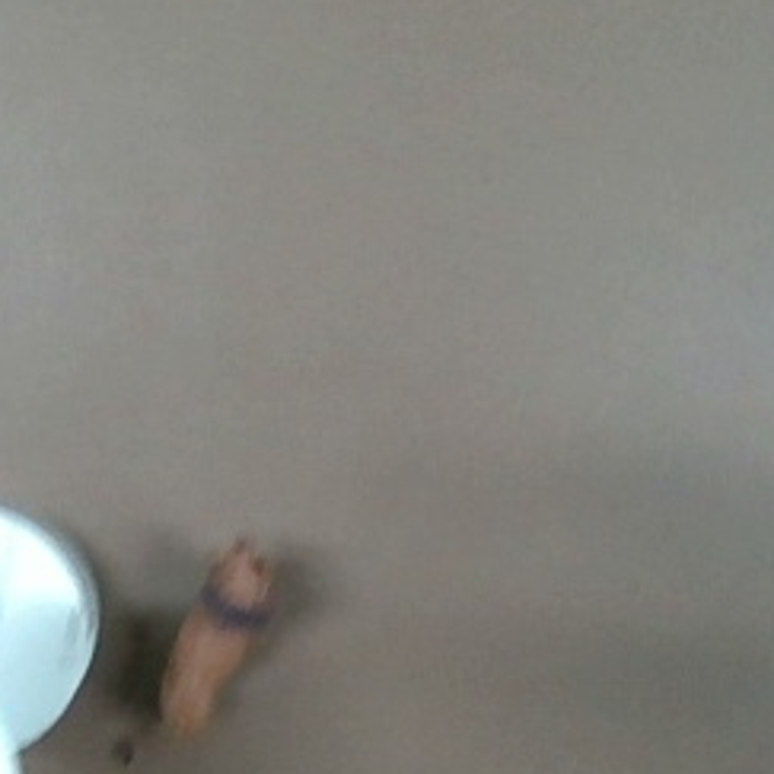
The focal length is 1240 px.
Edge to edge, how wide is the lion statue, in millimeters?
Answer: Best guess: 33 millimetres.
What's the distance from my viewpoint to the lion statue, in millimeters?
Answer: Estimated at 528 millimetres.
